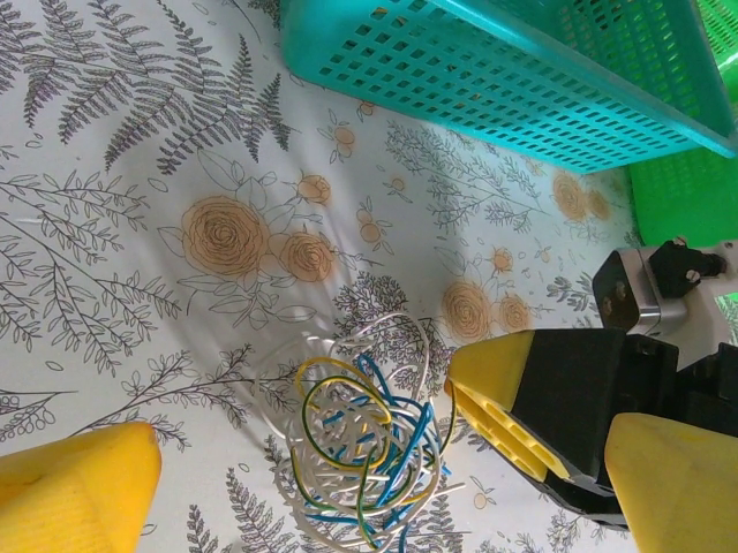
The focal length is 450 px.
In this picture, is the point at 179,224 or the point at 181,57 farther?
the point at 181,57

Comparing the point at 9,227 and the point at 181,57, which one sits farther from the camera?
the point at 181,57

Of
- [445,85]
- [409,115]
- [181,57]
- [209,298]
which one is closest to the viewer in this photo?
[209,298]

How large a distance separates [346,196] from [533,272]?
0.497 ft

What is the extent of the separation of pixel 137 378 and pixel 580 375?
0.553ft

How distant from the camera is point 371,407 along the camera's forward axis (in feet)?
0.668

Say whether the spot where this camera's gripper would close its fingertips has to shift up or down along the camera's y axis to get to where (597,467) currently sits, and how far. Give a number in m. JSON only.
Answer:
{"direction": "down", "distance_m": 0.031}

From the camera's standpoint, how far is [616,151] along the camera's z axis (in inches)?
13.09

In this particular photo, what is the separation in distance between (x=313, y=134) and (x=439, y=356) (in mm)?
144

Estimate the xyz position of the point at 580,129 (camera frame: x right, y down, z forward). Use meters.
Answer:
(0.139, -0.099, 0.299)

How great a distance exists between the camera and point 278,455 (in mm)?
190

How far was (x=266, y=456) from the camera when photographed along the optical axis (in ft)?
0.616

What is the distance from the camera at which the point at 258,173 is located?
0.226 meters

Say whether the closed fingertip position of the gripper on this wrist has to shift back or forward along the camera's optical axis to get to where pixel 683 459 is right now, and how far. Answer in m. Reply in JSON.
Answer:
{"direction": "back", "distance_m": 0.022}

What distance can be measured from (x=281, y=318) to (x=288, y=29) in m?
0.148

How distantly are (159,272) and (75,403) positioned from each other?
0.058 m

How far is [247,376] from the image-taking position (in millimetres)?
194

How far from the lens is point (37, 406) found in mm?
153

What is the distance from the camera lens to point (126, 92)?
202 millimetres

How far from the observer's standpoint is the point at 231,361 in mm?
192

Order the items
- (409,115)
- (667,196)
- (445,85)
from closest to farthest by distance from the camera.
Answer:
(445,85) < (409,115) < (667,196)

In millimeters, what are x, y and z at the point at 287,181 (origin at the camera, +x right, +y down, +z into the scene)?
(-44, -50, 234)

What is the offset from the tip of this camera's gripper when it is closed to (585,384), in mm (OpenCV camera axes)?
(77, 5, 72)

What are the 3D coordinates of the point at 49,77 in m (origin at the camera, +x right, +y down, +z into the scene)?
(-0.136, -0.084, 0.187)

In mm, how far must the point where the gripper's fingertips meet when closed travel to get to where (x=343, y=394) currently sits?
123

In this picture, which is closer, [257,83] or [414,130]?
[257,83]

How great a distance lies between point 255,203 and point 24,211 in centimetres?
9.1
